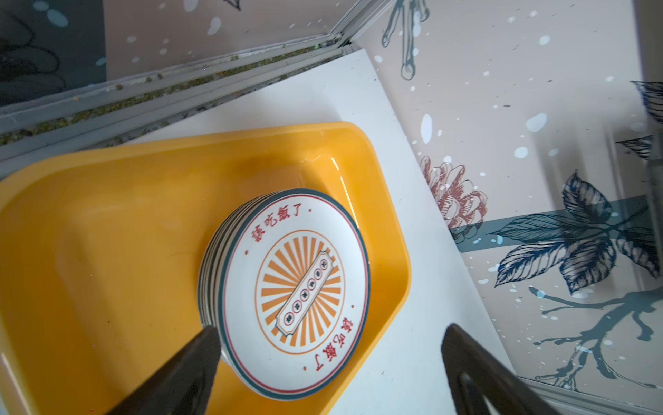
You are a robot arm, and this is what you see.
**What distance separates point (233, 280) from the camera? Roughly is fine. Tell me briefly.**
The distance between the lens and point (233, 280) is 19 cm.

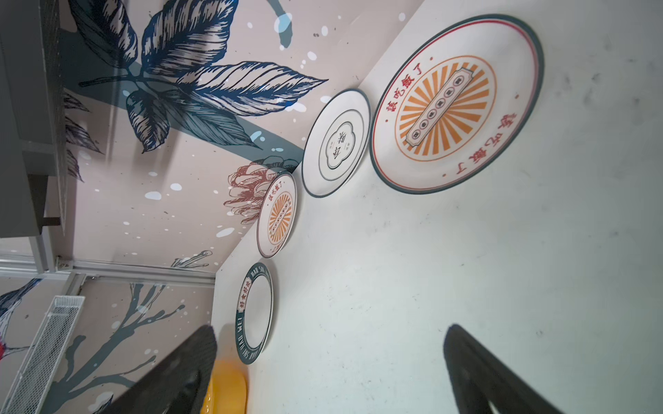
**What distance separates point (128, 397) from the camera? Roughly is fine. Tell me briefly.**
The distance between the lens and point (128, 397) is 6 cm.

